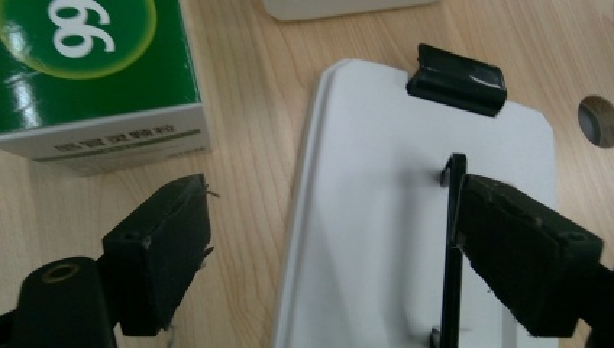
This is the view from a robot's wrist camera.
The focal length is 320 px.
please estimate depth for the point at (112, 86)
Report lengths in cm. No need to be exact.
roughly 12 centimeters
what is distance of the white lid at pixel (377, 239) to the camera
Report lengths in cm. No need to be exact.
roughly 18 centimeters
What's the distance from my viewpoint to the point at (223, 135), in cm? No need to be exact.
roughly 20 centimeters
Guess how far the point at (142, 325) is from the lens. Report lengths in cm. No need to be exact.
roughly 7 centimeters
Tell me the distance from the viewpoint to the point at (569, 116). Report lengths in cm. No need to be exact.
roughly 27 centimeters
